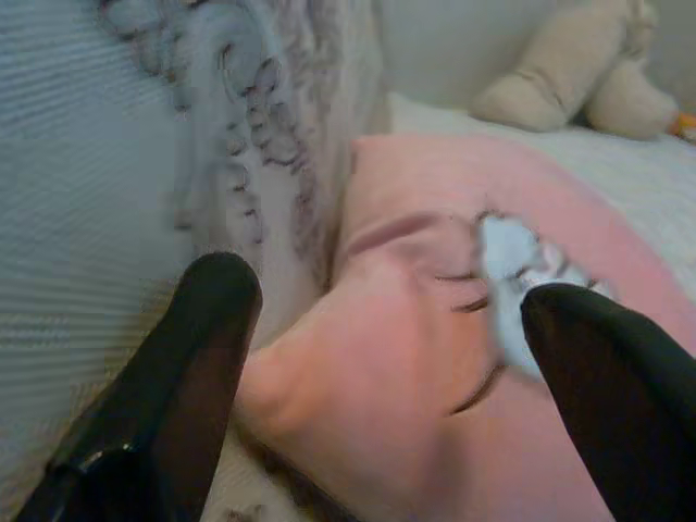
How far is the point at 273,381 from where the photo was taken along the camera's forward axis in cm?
14.1

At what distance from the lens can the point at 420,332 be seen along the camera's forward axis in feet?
0.534

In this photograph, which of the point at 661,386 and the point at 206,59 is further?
the point at 206,59

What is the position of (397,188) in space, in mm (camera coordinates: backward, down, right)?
(-241, -42, 26)

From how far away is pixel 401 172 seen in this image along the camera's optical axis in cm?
25.7

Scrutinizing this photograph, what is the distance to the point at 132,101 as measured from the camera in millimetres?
89

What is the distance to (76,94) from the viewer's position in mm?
77

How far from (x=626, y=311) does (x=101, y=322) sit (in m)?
0.099

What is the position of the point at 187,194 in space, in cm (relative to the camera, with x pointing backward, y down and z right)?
(-10.9, -1.8, -4.0)

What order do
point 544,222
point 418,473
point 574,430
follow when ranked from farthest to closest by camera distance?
point 544,222 → point 418,473 → point 574,430

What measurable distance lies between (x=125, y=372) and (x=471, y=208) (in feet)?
0.581

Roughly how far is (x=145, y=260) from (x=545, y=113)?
1138 mm

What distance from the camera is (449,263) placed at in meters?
0.184

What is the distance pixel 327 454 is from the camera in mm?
138

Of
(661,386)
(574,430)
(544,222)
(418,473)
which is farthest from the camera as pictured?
(544,222)

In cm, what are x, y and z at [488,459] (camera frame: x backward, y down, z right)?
(-13.7, 6.0, 4.3)

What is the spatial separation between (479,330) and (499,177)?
12.2 cm

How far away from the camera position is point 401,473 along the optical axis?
136mm

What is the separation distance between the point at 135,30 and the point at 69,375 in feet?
0.225

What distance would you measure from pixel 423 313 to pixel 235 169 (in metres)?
0.087

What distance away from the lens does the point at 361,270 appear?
192mm

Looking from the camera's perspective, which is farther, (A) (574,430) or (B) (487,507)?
(B) (487,507)

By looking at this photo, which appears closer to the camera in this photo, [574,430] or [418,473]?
[574,430]
